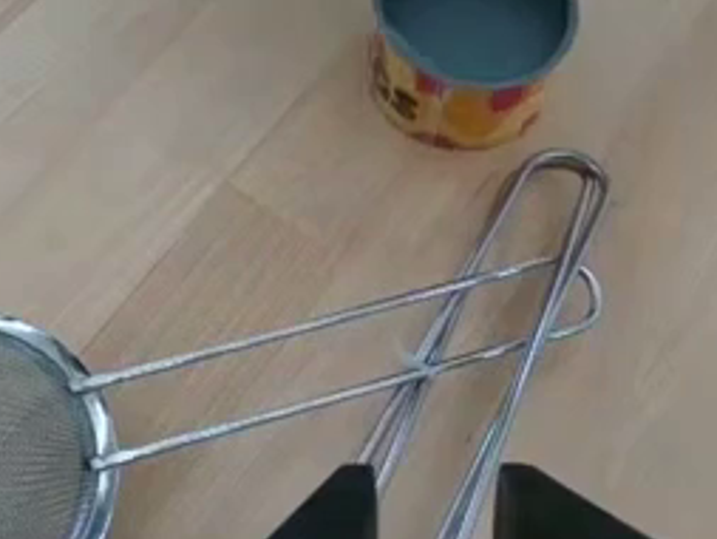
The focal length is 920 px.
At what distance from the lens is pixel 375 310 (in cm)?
27.3

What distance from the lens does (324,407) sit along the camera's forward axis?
26.1 cm

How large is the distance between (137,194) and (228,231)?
3.1 cm

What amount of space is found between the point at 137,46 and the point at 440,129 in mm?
106

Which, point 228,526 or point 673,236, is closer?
point 228,526

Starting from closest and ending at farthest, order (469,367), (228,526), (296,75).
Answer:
(228,526)
(469,367)
(296,75)

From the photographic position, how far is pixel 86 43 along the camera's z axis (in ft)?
1.027

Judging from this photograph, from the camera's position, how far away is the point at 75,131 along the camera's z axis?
29.8 cm

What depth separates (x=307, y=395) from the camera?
26.3 cm

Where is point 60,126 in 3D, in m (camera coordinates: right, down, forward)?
(-0.095, -0.045, 0.298)

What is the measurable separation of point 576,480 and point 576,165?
10.3cm

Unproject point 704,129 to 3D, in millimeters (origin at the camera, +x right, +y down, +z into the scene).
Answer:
(117, -47, 317)

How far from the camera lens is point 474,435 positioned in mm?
262

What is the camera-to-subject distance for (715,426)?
0.269 m

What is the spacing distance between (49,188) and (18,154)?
0.64 inches

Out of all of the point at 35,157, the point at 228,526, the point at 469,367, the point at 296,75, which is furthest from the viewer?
the point at 296,75

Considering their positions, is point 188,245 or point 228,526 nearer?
point 228,526

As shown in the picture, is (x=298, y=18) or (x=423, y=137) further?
(x=298, y=18)

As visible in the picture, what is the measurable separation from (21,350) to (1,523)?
4.3cm

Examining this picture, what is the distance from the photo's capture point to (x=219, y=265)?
0.920 ft

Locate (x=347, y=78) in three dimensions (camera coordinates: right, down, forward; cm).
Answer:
(-0.4, -6.3, 31.4)

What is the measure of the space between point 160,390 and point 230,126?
0.092 m

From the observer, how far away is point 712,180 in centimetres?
30.7
